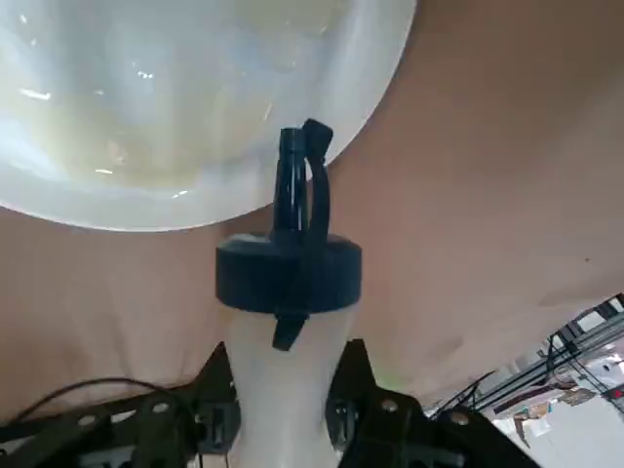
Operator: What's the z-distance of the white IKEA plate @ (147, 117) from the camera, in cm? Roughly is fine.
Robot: About 16 cm.
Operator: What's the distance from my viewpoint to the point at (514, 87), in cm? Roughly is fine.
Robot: About 21 cm.
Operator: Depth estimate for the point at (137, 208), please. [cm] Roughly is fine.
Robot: About 18 cm.
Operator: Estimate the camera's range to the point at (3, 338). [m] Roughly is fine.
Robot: About 0.24 m.
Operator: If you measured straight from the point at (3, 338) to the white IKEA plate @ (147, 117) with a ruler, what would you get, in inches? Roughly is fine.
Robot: About 8 in.
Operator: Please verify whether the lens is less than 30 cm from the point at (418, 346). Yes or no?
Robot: No.
